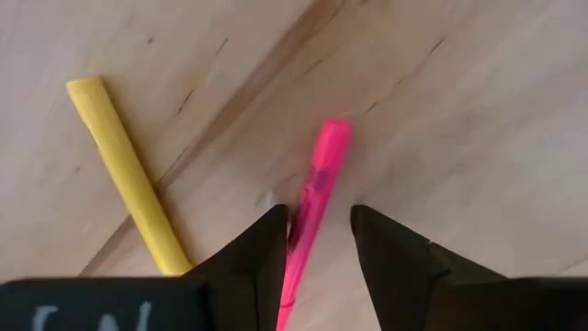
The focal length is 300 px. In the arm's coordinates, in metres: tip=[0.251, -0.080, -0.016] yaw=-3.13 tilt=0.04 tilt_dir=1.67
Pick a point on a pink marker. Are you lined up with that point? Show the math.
Pink marker: at (323, 165)
Going straight down, the gripper lands at: (323, 220)
Gap right in the picture ≈ -0.001 m
Gap up in the picture ≈ 0.024 m
Picture right, in the arm's axes = (cos(yaw), sin(yaw)) = (cos(-3.13), sin(-3.13)) = (-1.000, -0.012)
Picture up, in the arm's axes = (-sin(yaw), cos(yaw)) = (0.012, -1.000)
Move = gap right · picture right + gap up · picture up = -0.001 · (-1.000, -0.012) + 0.024 · (0.012, -1.000) = (0.001, -0.024) m
Goal = tip + move = (0.251, -0.080) + (0.001, -0.024) = (0.252, -0.104) m
Length of the move = √(0.001² + (-0.024)²) = 0.024 m
Lined up (within 0.02 m)? 0.024 ≥ 0.02, so no
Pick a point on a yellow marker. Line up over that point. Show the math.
Yellow marker: at (124, 170)
Going straight down, the gripper lands at: (323, 220)
Gap right in the picture ≈ -0.064 m
Gap up in the picture ≈ 0.023 m
Picture right, in the arm's axes = (cos(yaw), sin(yaw)) = (cos(-3.13), sin(-3.13)) = (-1.000, -0.012)
Picture up, in the arm's axes = (-sin(yaw), cos(yaw)) = (0.012, -1.000)
Move = gap right · picture right + gap up · picture up = -0.064 · (-1.000, -0.012) + 0.023 · (0.012, -1.000) = (0.064, -0.022) m
Goal = tip + move = (0.251, -0.080) + (0.064, -0.022) = (0.315, -0.102) m
Length of the move = √(0.064² + (-0.022)²) = 0.068 m
Lined up before moving (within 0.02 m)? 0.068 ≥ 0.02, so no
